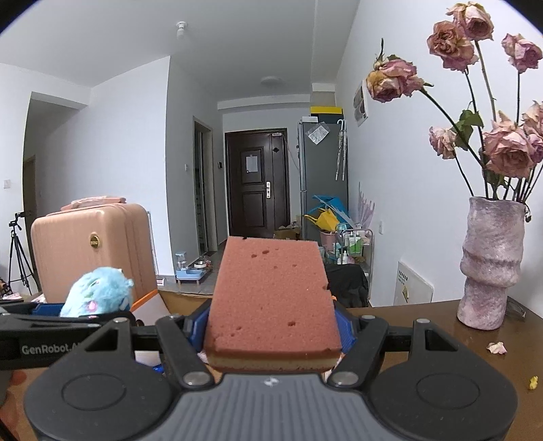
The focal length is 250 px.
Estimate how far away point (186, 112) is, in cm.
287.5
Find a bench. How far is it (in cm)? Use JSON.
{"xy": [441, 314], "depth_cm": 42.3}
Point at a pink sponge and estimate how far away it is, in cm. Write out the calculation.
Position in the image: (272, 295)
Opposite edges: (211, 304), (334, 306)
Size in the image = √((334 - 211)² + (306 - 304)²) = 123 px
Actual size ≈ 6.3 cm
Depth = focal length × actual size / size in the image = 250 × 6.3 / 123 = 12.8 cm
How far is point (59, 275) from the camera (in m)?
0.402
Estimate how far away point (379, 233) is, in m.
1.717
